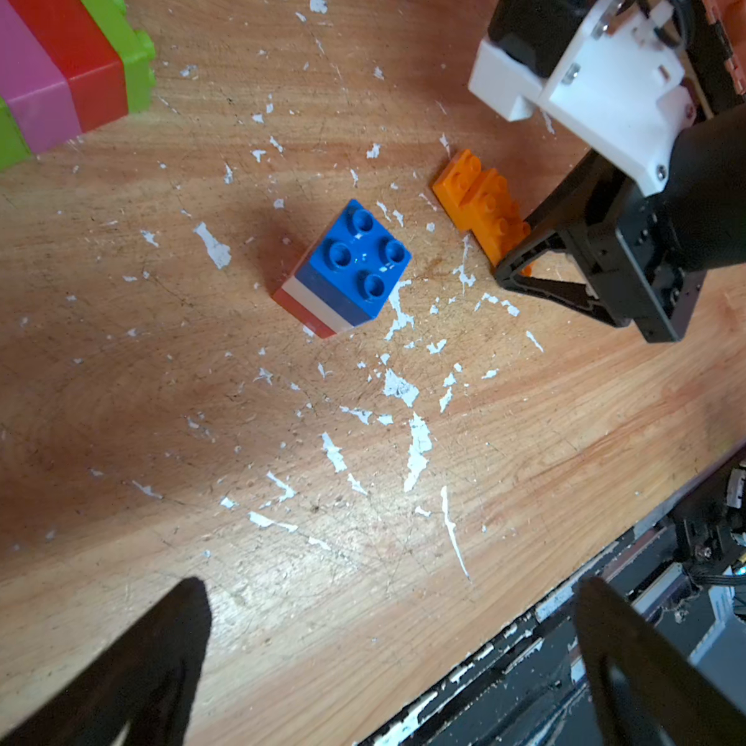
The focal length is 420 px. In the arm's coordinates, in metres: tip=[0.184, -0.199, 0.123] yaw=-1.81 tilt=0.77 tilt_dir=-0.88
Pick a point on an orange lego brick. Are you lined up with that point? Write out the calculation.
Orange lego brick: at (464, 169)
Where the gripper would land if lowered straight down: (269, 508)
Error right in the picture: about 0.106 m
Error up in the picture: about 0.174 m
Picture right, in the arm's axes = (cos(yaw), sin(yaw)) = (cos(-1.81), sin(-1.81)) = (-0.237, -0.972)
Picture up, in the arm's axes = (-sin(yaw), cos(yaw)) = (0.972, -0.237)
Move = error right * picture right + error up * picture up = 0.106 * (-0.237, -0.972) + 0.174 * (0.972, -0.237) = (0.144, -0.144) m
Goal = tip + move = (0.184, -0.199) + (0.144, -0.144) = (0.328, -0.343) m
Distance to move = sqrt(0.144^2 + (-0.144)^2) = 0.204 m
Lined up (within 0.02 m)? 0.204 >= 0.02, so no
